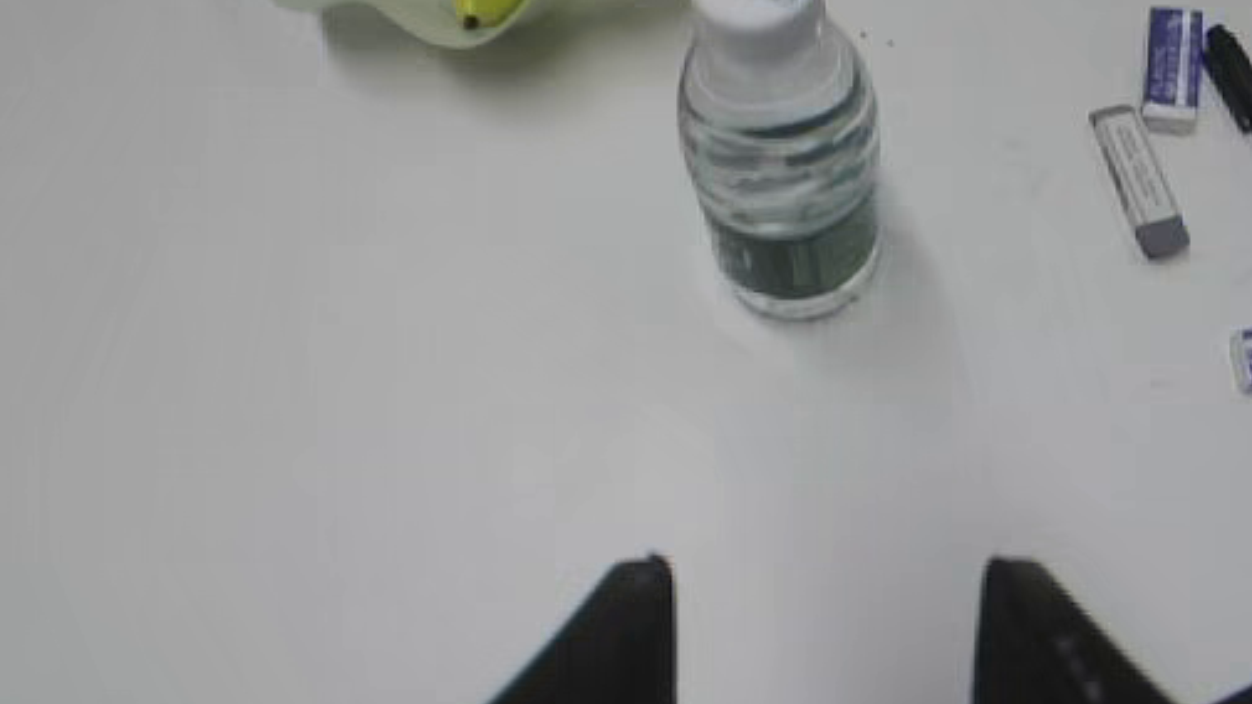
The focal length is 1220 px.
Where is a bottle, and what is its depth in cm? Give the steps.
Position in the image: (774, 92)
Opposite edges: (680, 122), (876, 122)
Span in the image = 876 - 680 = 196 px
Real span: about 5.4 cm
Depth = focal length * real span / span in the image = 1220 * 5.4 / 196 = 33.6 cm
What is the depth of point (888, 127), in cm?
47.0
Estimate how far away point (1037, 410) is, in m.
0.427
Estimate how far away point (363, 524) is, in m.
0.426
